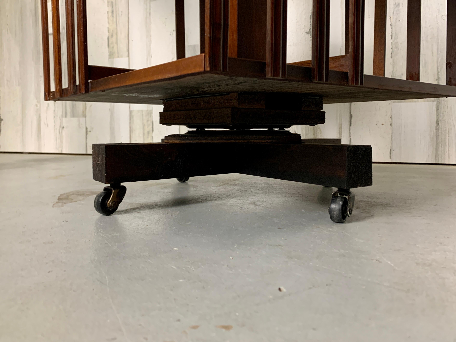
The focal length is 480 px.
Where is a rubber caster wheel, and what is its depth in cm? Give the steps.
Position in the image: (341, 205)
Opposite edges: (336, 222), (346, 189)
Size in the image = sqrt((346 - 336)^2 + (222 - 189)^2) = 34 px
Real size ≈ 4.3 cm
Depth = focal length * real size / size in the image = 480 * 4.3 / 34 = 60.7 cm
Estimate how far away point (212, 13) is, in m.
0.456
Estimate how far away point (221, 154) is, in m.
0.735
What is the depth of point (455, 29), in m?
0.771
